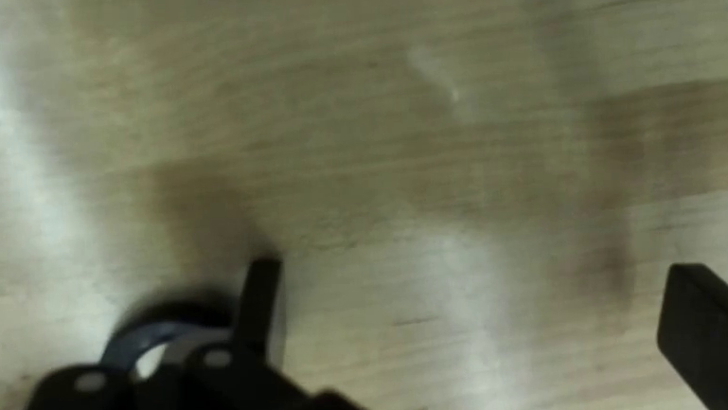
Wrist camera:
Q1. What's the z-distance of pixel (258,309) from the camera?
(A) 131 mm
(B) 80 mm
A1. (A)

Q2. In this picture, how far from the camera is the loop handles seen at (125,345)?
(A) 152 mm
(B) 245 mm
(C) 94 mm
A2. (A)

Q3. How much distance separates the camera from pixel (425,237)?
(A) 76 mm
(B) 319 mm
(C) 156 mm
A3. (C)

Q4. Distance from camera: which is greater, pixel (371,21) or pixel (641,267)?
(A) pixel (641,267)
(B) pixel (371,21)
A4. (A)

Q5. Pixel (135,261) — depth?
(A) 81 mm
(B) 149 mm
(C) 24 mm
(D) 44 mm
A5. (B)

